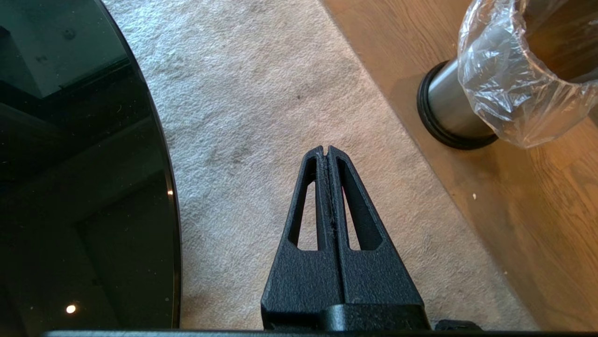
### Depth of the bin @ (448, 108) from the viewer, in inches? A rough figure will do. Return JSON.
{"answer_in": 27}

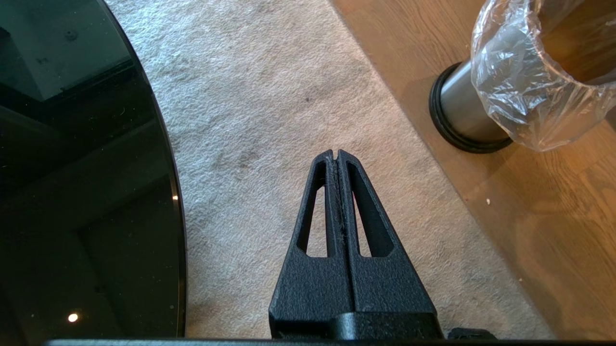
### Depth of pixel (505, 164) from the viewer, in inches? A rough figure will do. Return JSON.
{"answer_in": 29}

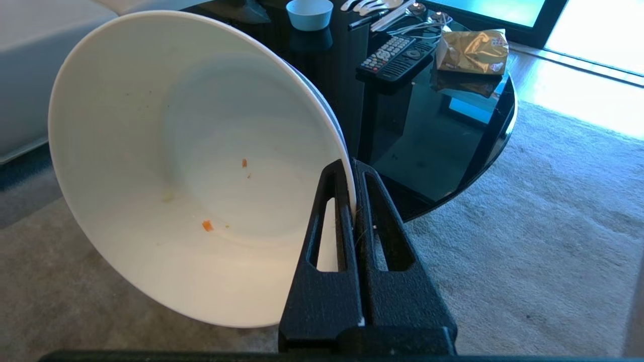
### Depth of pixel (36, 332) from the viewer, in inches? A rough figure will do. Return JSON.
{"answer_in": 30}

